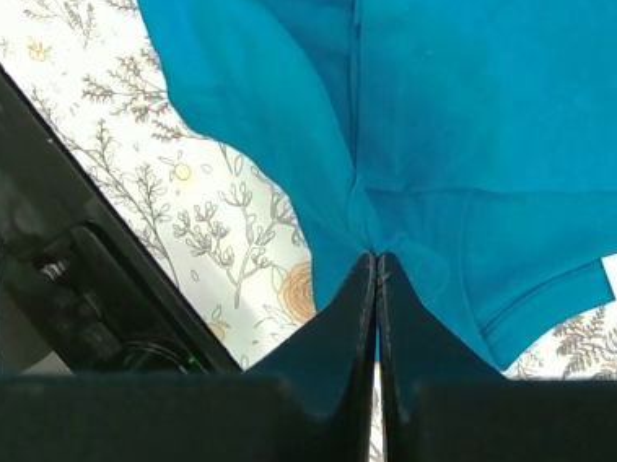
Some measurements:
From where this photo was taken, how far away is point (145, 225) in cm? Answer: 35.9
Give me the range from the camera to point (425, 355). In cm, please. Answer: 8.7
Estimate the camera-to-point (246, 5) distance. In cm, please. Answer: 25.7
